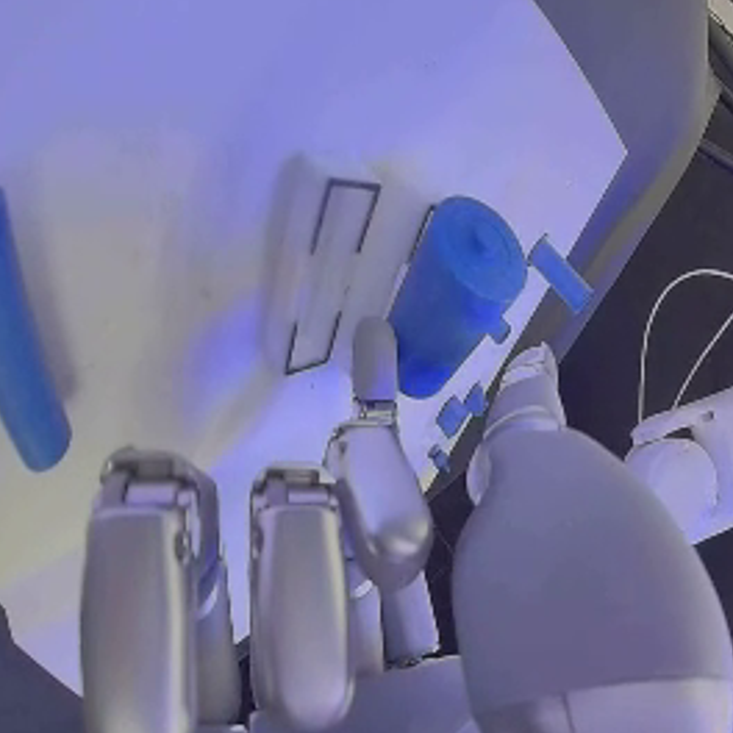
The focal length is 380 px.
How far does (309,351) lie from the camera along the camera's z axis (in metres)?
0.130

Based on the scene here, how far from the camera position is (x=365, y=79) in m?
0.093

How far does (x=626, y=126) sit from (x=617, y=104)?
0.037 meters

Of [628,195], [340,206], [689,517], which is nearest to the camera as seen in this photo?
[340,206]

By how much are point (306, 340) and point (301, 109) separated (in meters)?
0.058

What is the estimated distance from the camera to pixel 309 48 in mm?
80

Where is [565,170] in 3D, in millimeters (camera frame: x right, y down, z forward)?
(112, -98, 194)

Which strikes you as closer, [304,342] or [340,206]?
[340,206]

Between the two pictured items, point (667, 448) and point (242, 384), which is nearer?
point (242, 384)

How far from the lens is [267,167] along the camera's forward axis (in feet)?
0.302

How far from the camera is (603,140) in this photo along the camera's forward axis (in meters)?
0.204

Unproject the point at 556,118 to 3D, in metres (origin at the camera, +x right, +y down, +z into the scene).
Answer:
(0.087, -0.102, 0.158)

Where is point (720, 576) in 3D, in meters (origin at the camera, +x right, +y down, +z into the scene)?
(0.892, 0.403, 0.605)

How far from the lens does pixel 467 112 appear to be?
0.123m

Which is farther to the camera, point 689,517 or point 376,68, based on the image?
point 689,517

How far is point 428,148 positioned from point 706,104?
1.783 ft

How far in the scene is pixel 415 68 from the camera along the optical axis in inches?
3.92

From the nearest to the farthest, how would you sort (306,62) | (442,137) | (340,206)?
(306,62) < (340,206) < (442,137)

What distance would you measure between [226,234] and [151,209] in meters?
0.021

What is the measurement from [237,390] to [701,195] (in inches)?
29.44

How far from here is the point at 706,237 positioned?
1.551 feet

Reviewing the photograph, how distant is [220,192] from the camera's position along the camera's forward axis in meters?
0.087

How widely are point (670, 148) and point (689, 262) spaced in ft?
0.944
